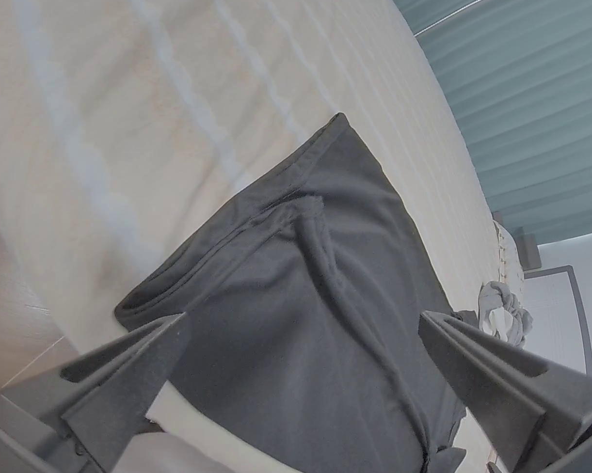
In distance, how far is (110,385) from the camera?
0.173 feet

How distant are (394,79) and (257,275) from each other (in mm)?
507

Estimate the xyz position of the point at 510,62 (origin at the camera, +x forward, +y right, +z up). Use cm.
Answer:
(91.7, 123.4, 93.8)

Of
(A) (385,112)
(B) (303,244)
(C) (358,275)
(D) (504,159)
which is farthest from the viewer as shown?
(D) (504,159)

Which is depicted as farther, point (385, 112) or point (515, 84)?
point (515, 84)

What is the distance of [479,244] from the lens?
29.59 inches

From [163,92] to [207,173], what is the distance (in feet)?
0.194

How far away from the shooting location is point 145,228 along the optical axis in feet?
0.388

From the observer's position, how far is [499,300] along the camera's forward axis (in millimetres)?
596

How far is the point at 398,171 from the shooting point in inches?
13.50

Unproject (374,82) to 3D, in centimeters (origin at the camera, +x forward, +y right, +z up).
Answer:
(35.0, 12.9, 24.8)

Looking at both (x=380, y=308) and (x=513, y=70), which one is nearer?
(x=380, y=308)

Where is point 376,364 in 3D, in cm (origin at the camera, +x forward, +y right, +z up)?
(22.5, 7.5, -12.4)

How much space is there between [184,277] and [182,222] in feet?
0.099

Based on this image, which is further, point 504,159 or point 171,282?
point 504,159

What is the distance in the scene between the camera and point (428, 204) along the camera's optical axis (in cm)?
41.4

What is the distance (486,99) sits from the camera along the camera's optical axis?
113.3cm

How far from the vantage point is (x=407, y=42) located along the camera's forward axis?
2.237ft

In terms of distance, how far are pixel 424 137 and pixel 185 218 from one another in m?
0.548

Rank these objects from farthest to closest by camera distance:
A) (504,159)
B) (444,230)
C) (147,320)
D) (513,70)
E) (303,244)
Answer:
(504,159) → (513,70) → (444,230) → (303,244) → (147,320)

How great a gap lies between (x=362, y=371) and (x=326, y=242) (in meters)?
0.123

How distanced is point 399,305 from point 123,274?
0.859 ft

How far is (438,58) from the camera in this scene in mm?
1135
